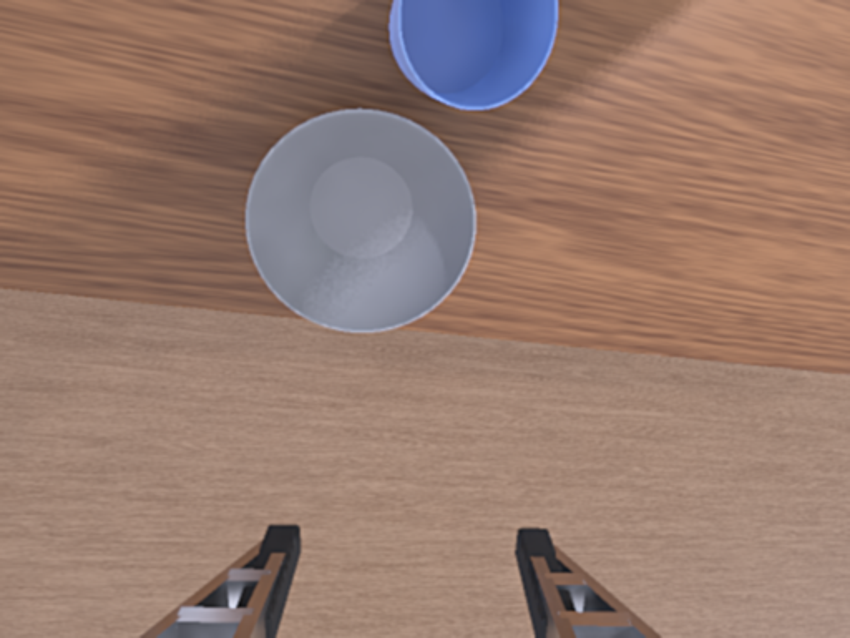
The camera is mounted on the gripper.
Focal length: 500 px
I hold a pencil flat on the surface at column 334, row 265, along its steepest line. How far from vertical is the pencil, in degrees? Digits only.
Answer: 45
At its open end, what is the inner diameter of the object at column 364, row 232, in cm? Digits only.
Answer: 14.3
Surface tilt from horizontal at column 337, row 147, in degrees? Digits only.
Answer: 46
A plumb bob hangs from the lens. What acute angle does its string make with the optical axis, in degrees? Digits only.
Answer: 28
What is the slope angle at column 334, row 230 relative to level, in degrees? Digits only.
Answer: 0
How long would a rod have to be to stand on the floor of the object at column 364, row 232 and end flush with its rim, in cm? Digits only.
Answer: 5.5
